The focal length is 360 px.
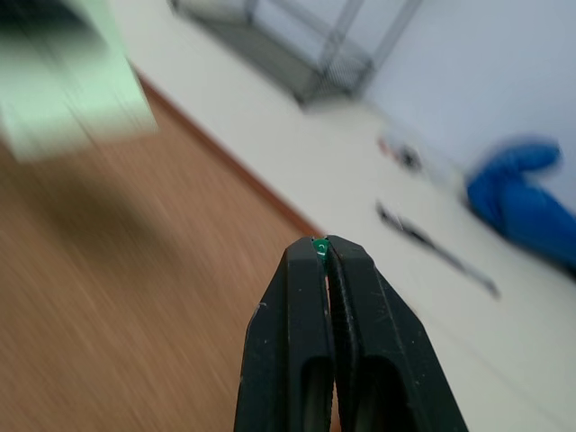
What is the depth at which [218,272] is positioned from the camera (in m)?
0.211

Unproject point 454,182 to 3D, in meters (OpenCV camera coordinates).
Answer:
(0.260, -0.053, 0.538)

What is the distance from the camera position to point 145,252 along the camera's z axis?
0.197 meters

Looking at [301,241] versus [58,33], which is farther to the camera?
[58,33]

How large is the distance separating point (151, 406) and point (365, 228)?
243 millimetres

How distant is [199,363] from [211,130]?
22.3cm

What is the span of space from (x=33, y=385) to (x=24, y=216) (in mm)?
89

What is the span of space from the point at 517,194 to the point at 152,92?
443 mm

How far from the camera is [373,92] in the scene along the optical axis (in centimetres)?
60.1

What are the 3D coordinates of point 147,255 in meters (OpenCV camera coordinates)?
(-0.078, 0.022, 0.197)

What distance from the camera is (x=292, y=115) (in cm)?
43.7

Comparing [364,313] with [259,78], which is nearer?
[364,313]

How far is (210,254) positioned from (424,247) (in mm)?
238

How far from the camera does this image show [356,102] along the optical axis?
57.8cm

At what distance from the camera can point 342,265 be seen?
7.9cm

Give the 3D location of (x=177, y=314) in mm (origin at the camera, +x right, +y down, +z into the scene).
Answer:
(-55, 50, 181)

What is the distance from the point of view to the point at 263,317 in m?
0.067

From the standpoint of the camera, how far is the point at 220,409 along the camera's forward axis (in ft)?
0.519

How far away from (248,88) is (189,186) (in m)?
0.229

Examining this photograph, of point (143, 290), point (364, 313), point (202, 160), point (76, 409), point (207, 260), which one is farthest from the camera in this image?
point (202, 160)

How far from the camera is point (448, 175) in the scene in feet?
1.793

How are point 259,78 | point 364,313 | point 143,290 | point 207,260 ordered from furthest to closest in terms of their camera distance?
1. point 259,78
2. point 207,260
3. point 143,290
4. point 364,313

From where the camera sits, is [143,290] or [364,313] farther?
[143,290]
